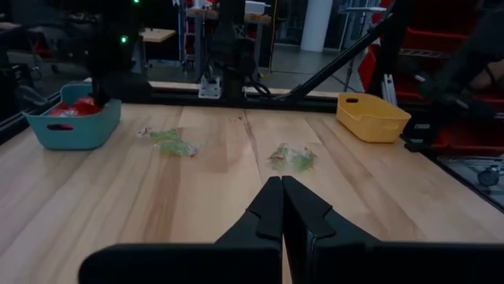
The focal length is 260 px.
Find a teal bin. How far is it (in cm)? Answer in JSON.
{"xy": [65, 133], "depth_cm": 36.1}
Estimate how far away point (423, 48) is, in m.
1.394
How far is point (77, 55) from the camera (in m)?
0.337
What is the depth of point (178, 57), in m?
3.173
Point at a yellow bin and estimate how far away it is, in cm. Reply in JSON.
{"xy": [372, 117], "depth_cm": 48.6}
